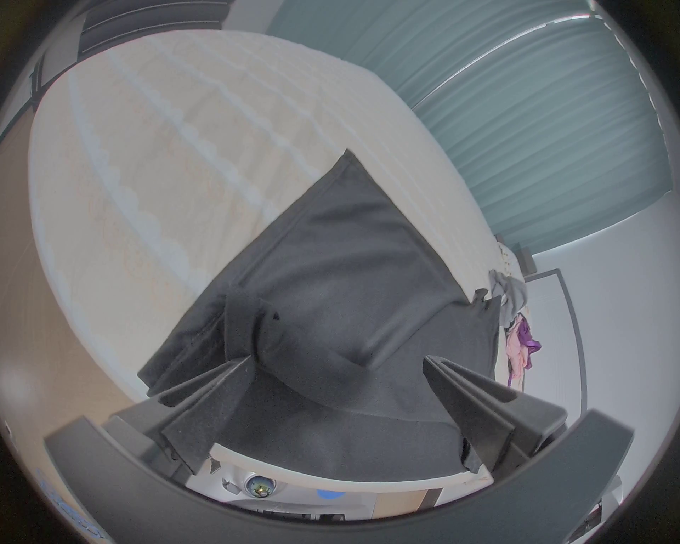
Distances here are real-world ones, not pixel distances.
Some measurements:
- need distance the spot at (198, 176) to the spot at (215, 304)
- 10.0 cm.
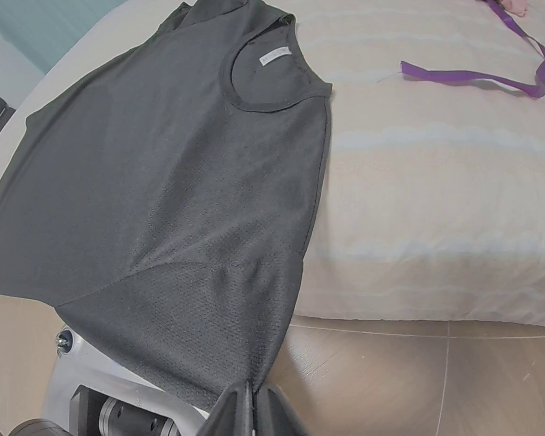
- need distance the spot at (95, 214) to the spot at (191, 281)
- 13.4 cm.
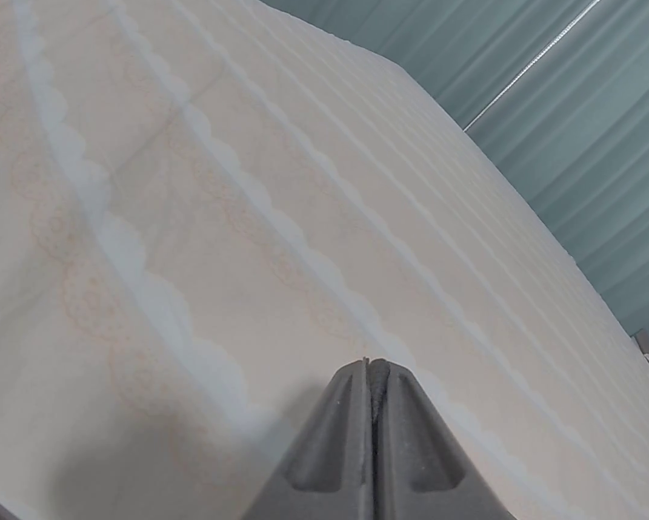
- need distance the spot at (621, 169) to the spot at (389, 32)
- 119.6 cm.
